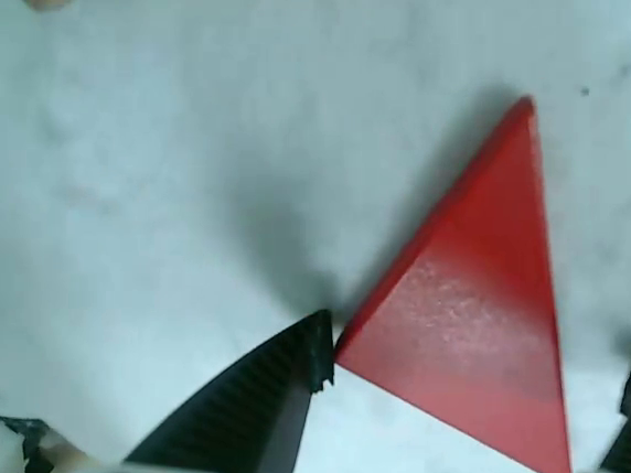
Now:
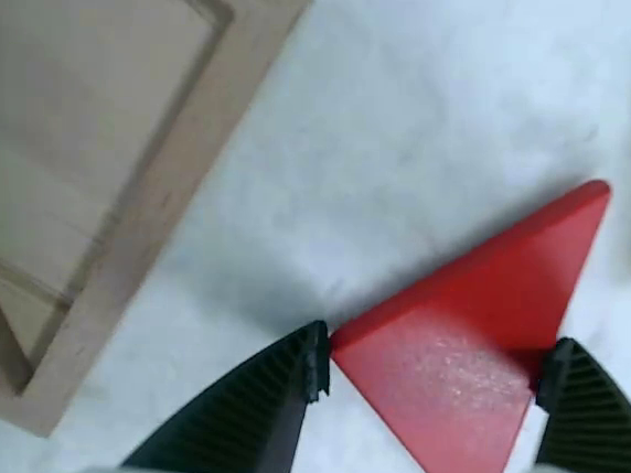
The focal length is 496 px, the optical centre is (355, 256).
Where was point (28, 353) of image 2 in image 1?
out of view
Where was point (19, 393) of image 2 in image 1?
out of view
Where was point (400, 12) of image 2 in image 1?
out of view
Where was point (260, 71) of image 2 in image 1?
out of view
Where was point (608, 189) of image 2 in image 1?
moved
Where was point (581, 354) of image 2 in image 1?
on the gripper
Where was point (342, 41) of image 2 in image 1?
out of view
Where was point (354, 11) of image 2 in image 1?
out of view
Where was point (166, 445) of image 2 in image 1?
on the gripper
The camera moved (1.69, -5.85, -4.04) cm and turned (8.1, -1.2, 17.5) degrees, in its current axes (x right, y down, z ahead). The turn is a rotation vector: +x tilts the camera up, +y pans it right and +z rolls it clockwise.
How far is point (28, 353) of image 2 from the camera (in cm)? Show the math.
Same point in image 1: out of view, so can't triangulate
Depth ≈ 12.3 cm
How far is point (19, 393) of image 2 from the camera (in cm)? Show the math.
Same point in image 1: out of view, so can't triangulate
Depth ≈ 12.1 cm
